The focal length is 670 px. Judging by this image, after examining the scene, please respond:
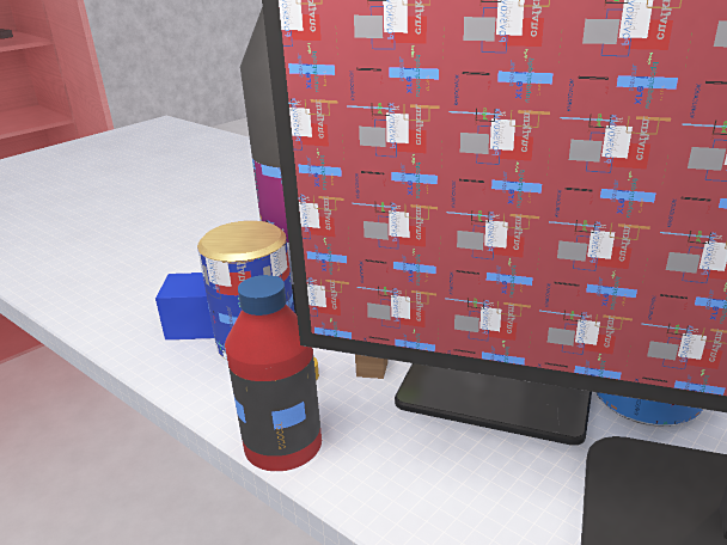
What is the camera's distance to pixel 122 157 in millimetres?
1121

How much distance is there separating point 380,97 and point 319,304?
0.425 feet

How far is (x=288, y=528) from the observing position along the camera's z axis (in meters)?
1.408

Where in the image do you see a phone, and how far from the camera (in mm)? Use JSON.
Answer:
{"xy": [496, 403], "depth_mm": 515}

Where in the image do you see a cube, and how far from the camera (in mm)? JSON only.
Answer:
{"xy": [184, 307], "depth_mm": 613}

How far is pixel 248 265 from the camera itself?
1.768ft

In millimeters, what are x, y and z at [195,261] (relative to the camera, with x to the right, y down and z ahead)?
(-193, -13, 774)

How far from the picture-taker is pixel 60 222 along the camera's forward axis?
888mm

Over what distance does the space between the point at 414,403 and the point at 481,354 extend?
0.522 ft

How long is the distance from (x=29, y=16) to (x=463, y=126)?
1939 mm

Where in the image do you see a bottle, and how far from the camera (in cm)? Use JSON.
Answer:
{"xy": [273, 379], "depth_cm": 43.5}

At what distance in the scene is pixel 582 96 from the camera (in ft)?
0.962

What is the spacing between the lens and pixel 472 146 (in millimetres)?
320

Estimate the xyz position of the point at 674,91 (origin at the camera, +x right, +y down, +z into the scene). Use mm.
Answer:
(132, -77, 280)

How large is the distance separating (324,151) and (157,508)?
134.8cm

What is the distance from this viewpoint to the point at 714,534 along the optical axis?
0.394 meters

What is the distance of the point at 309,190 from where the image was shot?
36.1 cm
